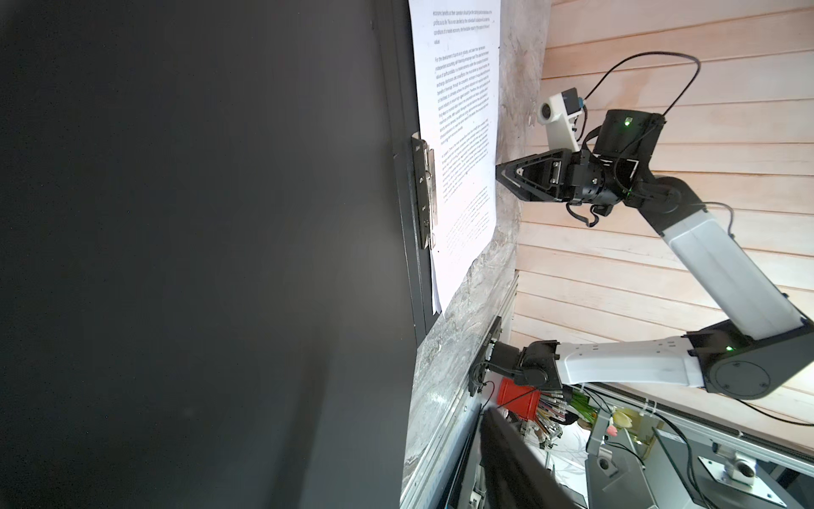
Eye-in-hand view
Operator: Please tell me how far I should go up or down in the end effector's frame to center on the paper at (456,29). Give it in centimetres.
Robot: Up: 14.6 cm
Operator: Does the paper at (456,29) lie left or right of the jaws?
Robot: Right
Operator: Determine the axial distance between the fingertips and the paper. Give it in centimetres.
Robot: About 24.4 cm
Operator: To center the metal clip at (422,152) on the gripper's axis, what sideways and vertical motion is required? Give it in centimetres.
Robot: Right: 2.2 cm / up: 5.8 cm
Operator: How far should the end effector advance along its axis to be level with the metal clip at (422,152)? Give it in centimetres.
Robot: About 17.7 cm
